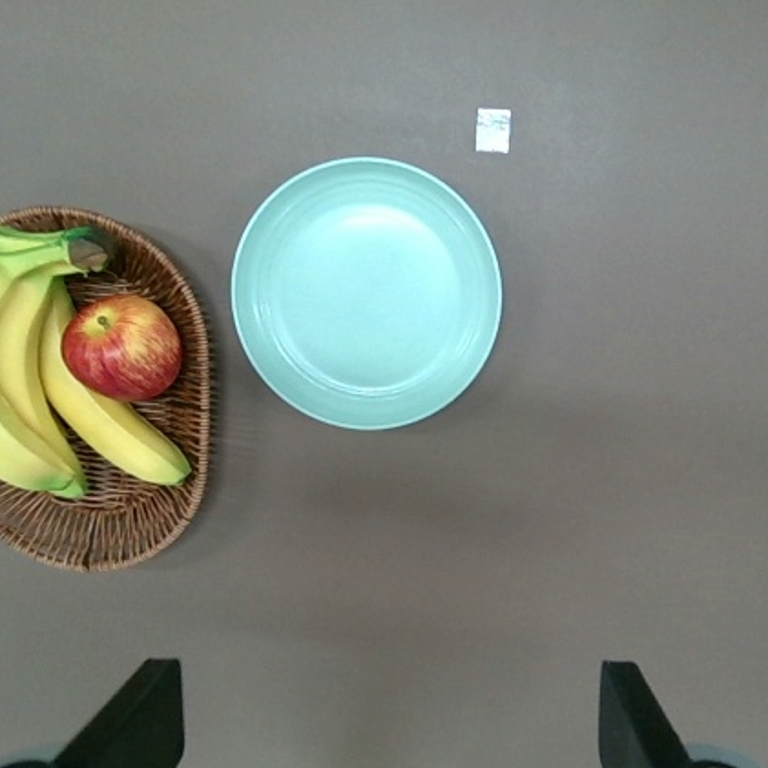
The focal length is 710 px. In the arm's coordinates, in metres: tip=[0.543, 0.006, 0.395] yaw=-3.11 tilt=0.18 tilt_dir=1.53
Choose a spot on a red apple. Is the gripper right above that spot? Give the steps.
Red apple: at (123, 342)
Spot straight below the gripper: (431, 356)
Gap right in the picture ~ -0.205 m
Gap up in the picture ~ 0.026 m
Picture right, in the arm's axes = (cos(yaw), sin(yaw)) = (cos(-3.11), sin(-3.11)) = (-1.000, -0.032)
Picture up, in the arm's axes = (-sin(yaw), cos(yaw)) = (0.032, -1.000)
Move = gap right * picture right + gap up * picture up = -0.205 * (-1.000, -0.032) + 0.026 * (0.032, -1.000) = (0.206, -0.019) m
New position = tip + move = (0.543, 0.006) + (0.206, -0.019) = (0.749, -0.013) m
Length of the move = sqrt(0.206**2 + (-0.019)**2) = 0.207 m
Lined up (within 0.02 m)? 0.207 >= 0.02, so no
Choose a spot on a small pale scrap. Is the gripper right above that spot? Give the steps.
Small pale scrap: at (495, 123)
Spot straight below the gripper: (431, 356)
Gap right in the picture ~ 0.049 m
Gap up in the picture ~ 0.169 m
Picture right, in the arm's axes = (cos(yaw), sin(yaw)) = (cos(-3.11), sin(-3.11)) = (-1.000, -0.032)
Picture up, in the arm's axes = (-sin(yaw), cos(yaw)) = (0.032, -1.000)
Move = gap right * picture right + gap up * picture up = 0.049 * (-1.000, -0.032) + 0.169 * (0.032, -1.000) = (-0.044, -0.171) m
New position = tip + move = (0.543, 0.006) + (-0.044, -0.171) = (0.499, -0.165) m
Length of the move = sqrt((-0.044)**2 + (-0.171)**2) = 0.177 m
Lined up (within 0.02 m)? 0.177 >= 0.02, so no
